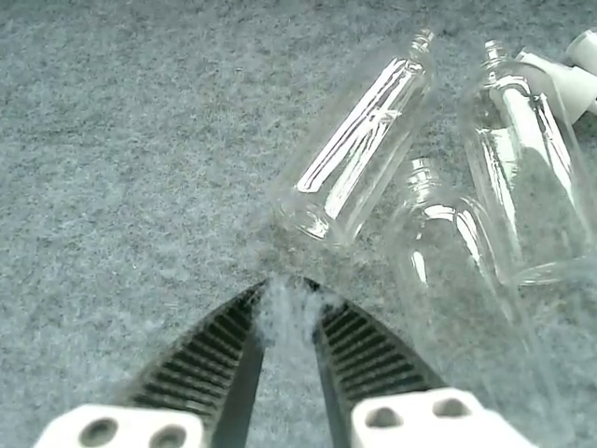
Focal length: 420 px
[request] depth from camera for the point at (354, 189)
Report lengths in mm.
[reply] 201 mm
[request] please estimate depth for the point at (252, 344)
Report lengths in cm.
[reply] 10.9 cm
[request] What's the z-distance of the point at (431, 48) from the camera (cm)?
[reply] 23.3 cm
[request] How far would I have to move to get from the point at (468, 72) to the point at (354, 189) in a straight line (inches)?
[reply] 3.7 in
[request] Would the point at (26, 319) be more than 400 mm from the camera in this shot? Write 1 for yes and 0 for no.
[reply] 0
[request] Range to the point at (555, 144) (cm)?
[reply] 17.2 cm
